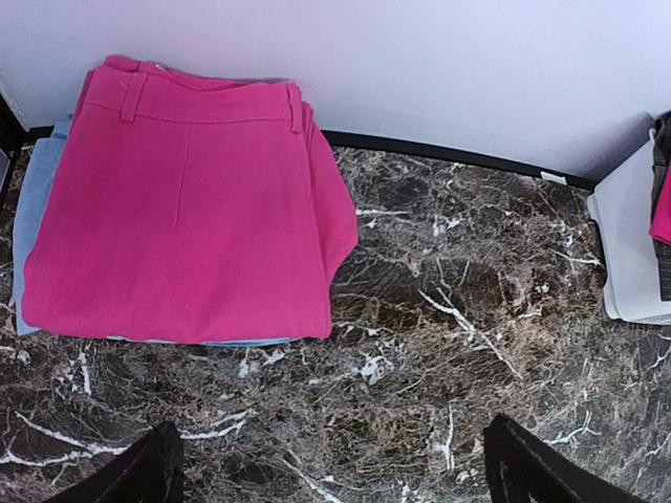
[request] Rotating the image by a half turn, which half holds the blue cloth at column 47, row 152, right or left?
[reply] right
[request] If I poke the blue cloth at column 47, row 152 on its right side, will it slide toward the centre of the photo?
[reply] no
